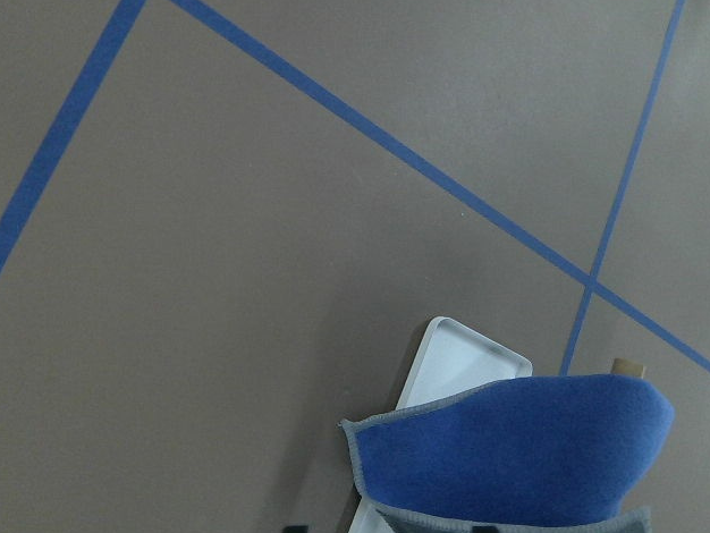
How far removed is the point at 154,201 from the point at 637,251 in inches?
16.88

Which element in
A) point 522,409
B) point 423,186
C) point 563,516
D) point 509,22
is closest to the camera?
point 563,516

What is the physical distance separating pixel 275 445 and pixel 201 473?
0.147 ft

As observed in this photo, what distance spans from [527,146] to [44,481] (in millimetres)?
385

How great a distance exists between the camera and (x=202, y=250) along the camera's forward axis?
292 mm

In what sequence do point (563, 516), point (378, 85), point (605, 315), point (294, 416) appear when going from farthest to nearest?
point (605, 315), point (378, 85), point (294, 416), point (563, 516)

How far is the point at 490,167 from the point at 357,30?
0.139 metres

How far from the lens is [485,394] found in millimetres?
322

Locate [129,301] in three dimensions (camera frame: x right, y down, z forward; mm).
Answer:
(-117, 18, 274)

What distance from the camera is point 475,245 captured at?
392 mm

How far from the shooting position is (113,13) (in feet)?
0.868

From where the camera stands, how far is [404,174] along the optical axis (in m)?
0.357

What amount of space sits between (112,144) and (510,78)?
0.289 metres

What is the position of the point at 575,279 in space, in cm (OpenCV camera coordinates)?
(18.8, 1.1, 45.0)

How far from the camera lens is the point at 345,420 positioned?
34.0cm

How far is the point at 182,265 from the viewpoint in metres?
0.286

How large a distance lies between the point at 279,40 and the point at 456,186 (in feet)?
0.513

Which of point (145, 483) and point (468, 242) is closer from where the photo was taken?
point (145, 483)

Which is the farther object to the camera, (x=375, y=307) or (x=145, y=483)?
(x=375, y=307)

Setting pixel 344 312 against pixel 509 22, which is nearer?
pixel 344 312

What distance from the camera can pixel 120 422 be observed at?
274 mm

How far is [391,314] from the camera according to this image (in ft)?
1.170

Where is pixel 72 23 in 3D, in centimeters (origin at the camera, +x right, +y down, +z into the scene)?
(-13.7, -11.8, 25.5)
